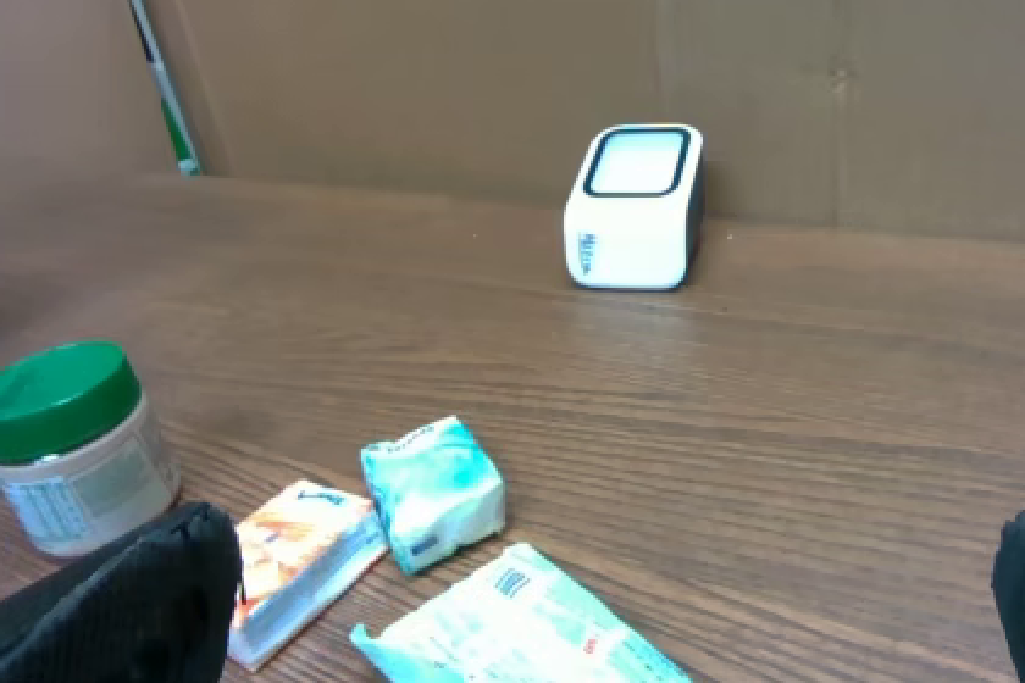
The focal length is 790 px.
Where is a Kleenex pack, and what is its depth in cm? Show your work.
Pixel: (438, 486)
Endpoints: (377, 514), (496, 470)
Apparent span = sqrt((496 - 377)**2 + (514 - 470)**2) = 127 px
Actual span ~ 5.4 cm
Distance from the camera = focal length * actual span / apparent span = 790 * 5.4 / 127 = 33.6 cm
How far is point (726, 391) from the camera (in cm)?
44.4
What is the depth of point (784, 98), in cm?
61.6
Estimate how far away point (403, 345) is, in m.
0.534
